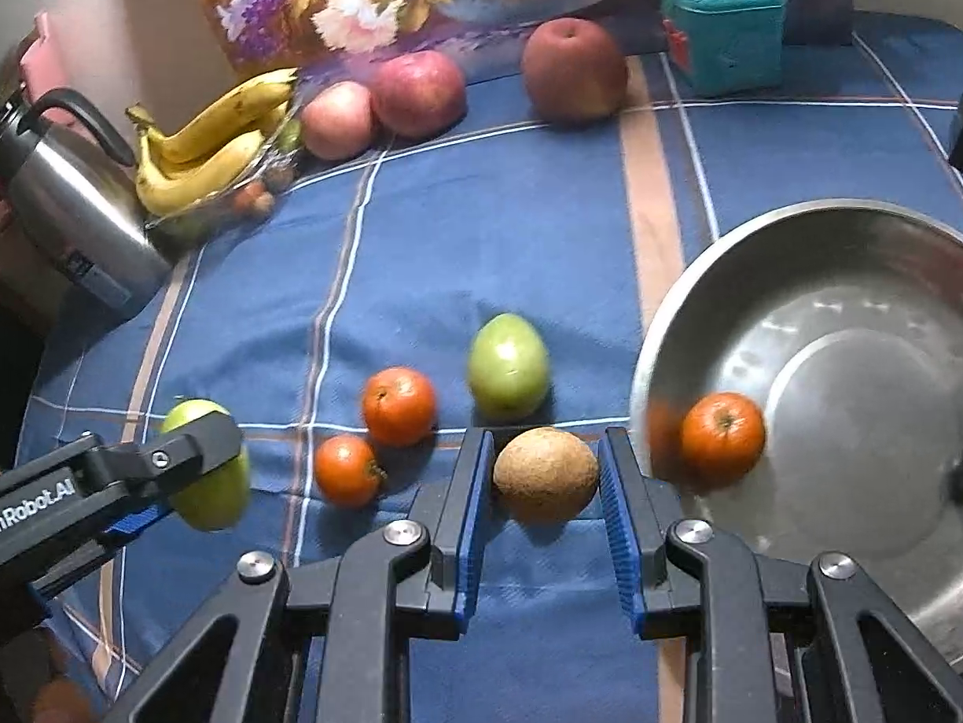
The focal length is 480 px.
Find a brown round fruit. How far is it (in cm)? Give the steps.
Location: (545, 474)
Endpoints: (504, 505), (588, 446)
Size in pixels = √((588 − 504)² + (505 − 446)²) = 103 px
Actual size ≈ 2.4 cm
Distance from the camera = focal length × actual size ÷ size in pixels = 480 × 2.4 ÷ 103 = 11.2 cm
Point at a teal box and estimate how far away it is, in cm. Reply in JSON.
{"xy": [728, 34], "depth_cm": 26.5}
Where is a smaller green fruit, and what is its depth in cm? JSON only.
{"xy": [508, 366], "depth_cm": 21.0}
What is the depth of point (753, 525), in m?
0.179
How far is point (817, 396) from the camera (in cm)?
20.0
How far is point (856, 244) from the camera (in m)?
0.212
